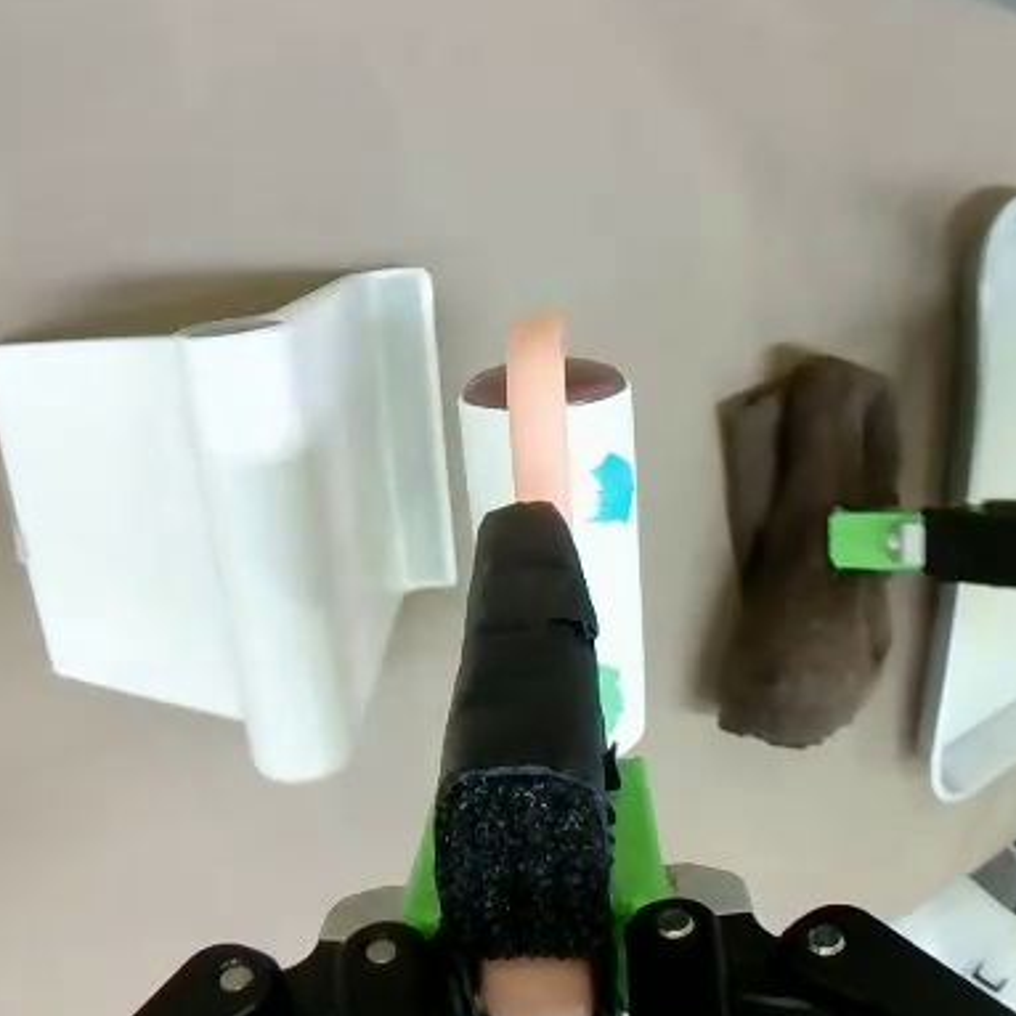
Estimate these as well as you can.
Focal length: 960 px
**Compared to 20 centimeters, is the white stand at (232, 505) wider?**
no

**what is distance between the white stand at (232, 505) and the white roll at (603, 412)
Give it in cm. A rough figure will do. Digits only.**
8

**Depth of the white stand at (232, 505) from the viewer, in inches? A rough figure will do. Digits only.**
8

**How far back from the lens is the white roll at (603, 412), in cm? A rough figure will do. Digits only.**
21

